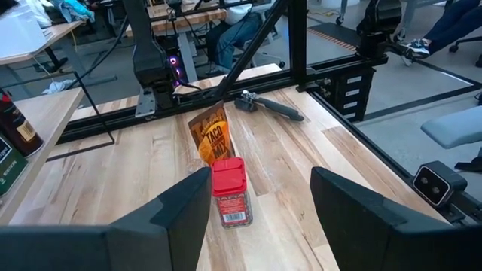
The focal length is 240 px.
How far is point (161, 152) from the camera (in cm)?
52.7
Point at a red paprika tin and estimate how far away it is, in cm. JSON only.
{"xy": [230, 181], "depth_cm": 32.0}
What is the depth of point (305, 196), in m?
0.386
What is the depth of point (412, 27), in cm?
308.0
